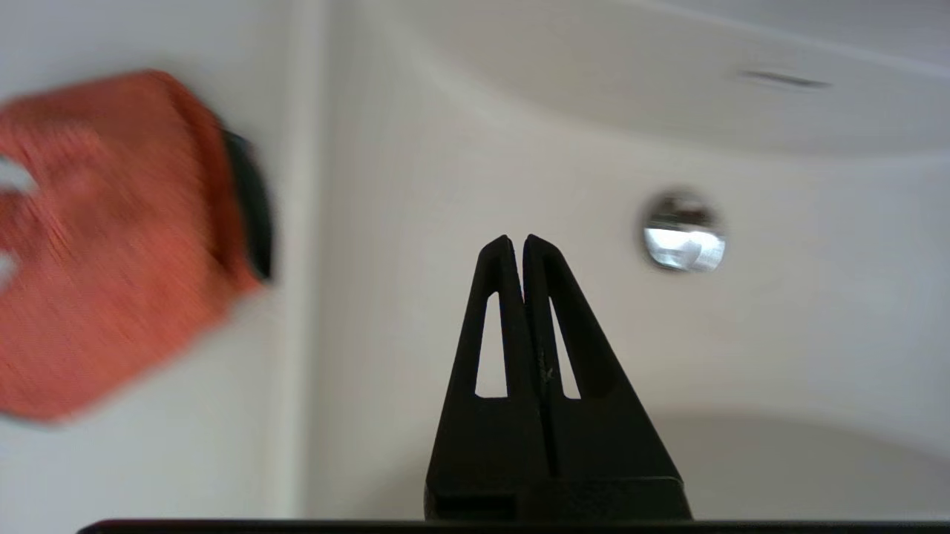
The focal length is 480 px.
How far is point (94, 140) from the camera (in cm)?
18.9
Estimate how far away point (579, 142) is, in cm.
39.3
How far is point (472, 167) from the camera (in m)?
0.358
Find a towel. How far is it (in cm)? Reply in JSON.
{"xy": [123, 234], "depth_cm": 20.1}
